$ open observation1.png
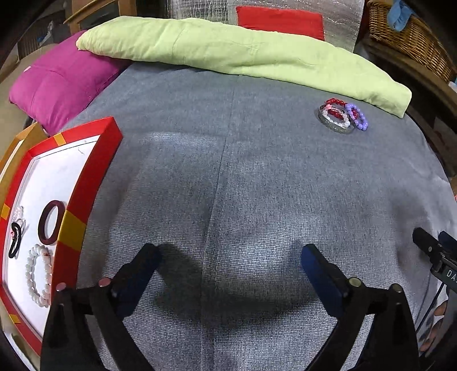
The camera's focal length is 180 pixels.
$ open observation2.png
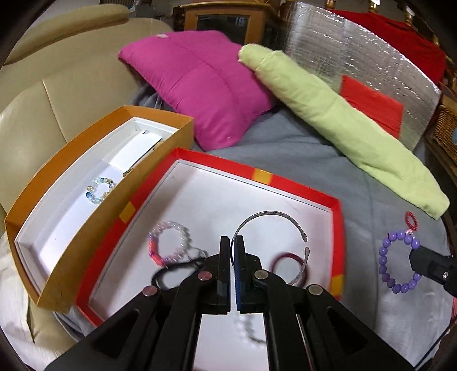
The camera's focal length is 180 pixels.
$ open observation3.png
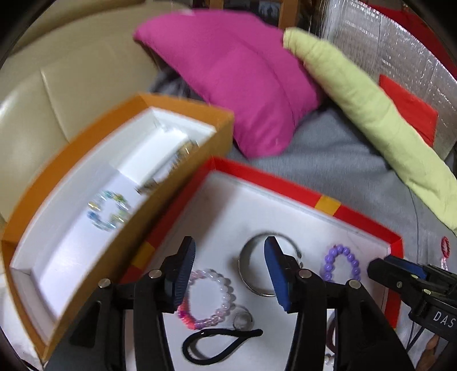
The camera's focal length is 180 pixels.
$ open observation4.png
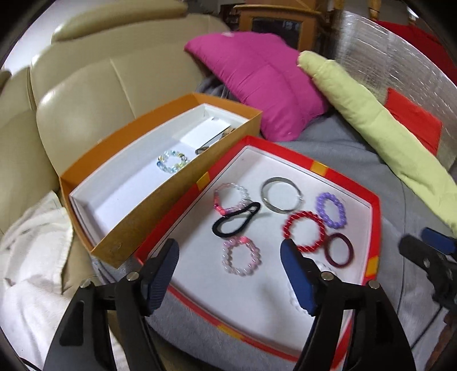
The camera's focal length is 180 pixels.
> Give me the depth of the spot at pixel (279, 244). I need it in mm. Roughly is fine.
203mm
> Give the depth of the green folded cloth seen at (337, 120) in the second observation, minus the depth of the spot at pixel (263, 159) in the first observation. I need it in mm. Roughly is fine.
164mm
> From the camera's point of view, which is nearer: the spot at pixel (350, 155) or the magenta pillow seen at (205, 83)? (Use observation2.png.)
the magenta pillow seen at (205, 83)
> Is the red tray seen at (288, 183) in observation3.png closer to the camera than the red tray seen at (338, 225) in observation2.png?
yes
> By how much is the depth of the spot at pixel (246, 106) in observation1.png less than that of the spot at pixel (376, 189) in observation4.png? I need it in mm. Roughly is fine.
61mm
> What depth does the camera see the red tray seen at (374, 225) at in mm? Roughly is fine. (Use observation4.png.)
196mm
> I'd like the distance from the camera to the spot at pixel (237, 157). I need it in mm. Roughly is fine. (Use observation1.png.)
160mm
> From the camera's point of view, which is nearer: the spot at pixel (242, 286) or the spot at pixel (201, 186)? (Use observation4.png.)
the spot at pixel (242, 286)
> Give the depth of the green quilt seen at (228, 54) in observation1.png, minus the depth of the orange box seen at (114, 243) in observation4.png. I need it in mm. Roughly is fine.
89mm
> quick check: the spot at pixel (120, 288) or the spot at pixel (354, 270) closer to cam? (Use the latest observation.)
the spot at pixel (120, 288)
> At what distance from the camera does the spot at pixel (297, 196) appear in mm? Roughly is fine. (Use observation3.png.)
177mm
